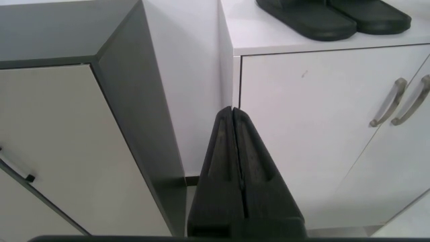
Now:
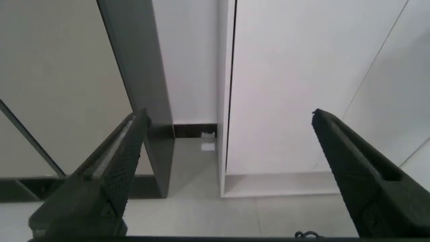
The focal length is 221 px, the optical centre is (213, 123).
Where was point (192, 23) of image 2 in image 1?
[201, 107]
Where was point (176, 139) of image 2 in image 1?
[188, 187]
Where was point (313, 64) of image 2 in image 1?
[306, 175]
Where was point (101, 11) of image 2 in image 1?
[136, 161]
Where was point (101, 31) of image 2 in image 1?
[135, 170]
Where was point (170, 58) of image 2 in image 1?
[182, 130]
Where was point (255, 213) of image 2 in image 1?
out of view
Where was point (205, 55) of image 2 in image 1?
[212, 128]
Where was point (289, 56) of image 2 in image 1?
[286, 173]
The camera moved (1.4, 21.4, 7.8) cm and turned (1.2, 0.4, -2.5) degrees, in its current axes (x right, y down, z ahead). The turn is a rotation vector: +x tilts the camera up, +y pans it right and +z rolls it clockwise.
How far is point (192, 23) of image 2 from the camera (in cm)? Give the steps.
Same point in image 1: (201, 107)
Lens distortion: small
With the camera's turn undone = (201, 107) rotated by (-1.2, -0.4, 2.5) degrees = (200, 111)
Disparity in y = 111 - 23 = 88 px
Pixels from centre = 111 - 123 = -12 px
Depth = (focal length * move down - pixels from centre * move ahead) / disparity = (221 * 21.4 - (-12) * 7.8) / 88 = (4729.4 - (-93.6)) / 88 = 4823 / 88 = 54.8 cm
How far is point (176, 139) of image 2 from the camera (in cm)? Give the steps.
Same point in image 1: (188, 187)
Lens distortion: small
With the camera's turn undone = (188, 187) rotated by (-1.2, -0.4, 2.5) degrees = (183, 191)
Disparity in y = 191 - 139 = 52 px
Pixels from centre = 191 - 123 = 68 px
Depth = (focal length * move down - pixels from centre * move ahead) / disparity = (221 * 21.4 - 68 * 7.8) / 52 = (4729.4 - 530.4) / 52 = 4199 / 52 = 80.8 cm
